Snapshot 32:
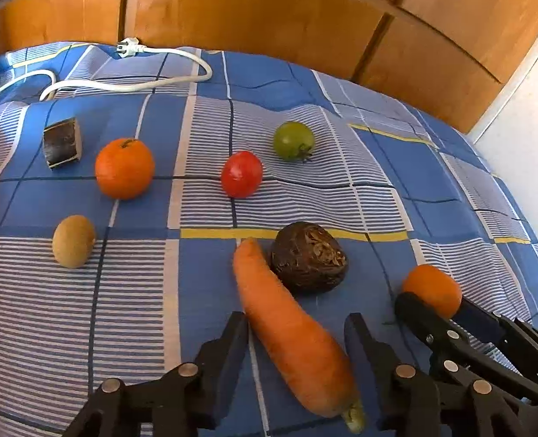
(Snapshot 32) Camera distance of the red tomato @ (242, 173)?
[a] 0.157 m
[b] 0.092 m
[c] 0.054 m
a

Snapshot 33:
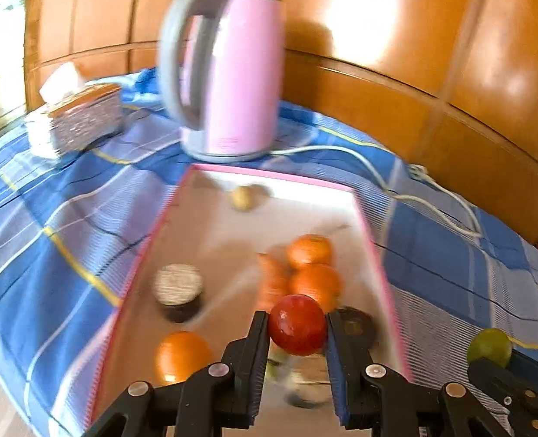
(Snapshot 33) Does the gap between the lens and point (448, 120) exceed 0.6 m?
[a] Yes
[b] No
b

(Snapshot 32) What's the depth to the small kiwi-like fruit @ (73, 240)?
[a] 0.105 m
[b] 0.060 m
a

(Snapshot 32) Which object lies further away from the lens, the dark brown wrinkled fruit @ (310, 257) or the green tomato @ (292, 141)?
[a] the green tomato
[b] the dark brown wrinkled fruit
a

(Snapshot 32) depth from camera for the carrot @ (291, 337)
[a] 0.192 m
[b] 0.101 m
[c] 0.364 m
b

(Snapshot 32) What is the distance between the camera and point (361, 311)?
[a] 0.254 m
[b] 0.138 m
b

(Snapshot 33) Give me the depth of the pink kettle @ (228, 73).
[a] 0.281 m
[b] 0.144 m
a

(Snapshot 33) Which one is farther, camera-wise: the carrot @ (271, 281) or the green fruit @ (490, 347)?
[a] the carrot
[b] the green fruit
a

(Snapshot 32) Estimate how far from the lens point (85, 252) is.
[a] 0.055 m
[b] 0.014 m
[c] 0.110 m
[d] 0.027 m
c

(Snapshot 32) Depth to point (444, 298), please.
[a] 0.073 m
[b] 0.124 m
b

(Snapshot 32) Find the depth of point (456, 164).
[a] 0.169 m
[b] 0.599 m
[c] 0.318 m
c

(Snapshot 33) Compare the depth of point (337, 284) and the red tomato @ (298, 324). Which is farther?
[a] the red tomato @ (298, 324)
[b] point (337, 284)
b

